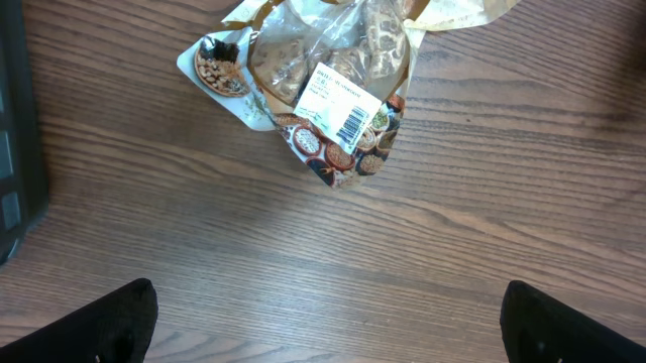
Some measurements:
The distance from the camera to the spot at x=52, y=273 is 26.2 centimetres.
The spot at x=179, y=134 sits 24.5 centimetres from the camera.
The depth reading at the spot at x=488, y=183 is 28.5 centimetres.
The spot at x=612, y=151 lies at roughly 29.1 centimetres from the camera.
